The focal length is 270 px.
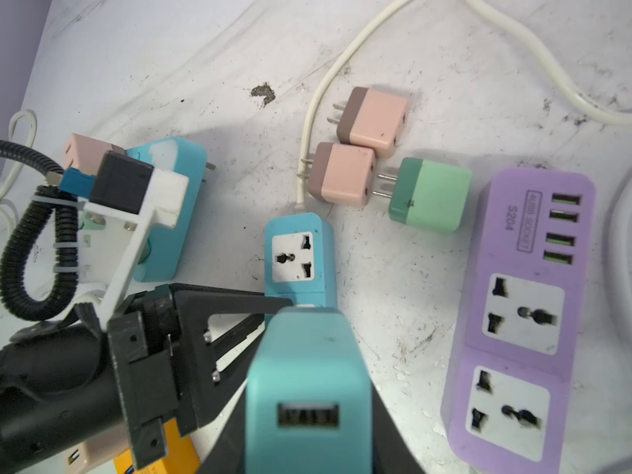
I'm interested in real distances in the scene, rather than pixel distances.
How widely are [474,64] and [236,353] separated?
0.978 feet

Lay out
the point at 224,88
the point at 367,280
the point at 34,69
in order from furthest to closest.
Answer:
the point at 34,69, the point at 224,88, the point at 367,280

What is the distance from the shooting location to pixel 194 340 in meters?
0.139

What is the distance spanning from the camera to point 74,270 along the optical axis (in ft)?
0.461

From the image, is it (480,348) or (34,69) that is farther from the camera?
(34,69)

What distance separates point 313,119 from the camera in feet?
0.822

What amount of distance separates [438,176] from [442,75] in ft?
0.310

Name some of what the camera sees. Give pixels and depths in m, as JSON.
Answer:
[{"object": "teal plug", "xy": [307, 390], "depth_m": 0.054}, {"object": "green plug", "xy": [430, 194], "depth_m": 0.180}, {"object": "blue socket strip", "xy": [299, 254], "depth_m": 0.200}, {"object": "purple strip", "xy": [518, 320], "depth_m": 0.151}]

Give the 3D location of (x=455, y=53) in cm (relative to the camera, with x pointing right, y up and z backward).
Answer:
(11.3, 14.0, -21.6)

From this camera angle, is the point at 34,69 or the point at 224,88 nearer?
the point at 224,88

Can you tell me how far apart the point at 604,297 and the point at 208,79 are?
39.0cm

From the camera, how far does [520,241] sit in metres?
0.156

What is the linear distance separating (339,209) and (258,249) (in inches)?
3.25

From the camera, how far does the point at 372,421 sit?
7.1cm

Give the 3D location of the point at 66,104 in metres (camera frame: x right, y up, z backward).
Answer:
(-0.401, 0.199, -0.407)

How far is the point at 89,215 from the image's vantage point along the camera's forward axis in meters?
0.141

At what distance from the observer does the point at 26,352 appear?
0.125 meters

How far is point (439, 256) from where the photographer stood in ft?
0.648
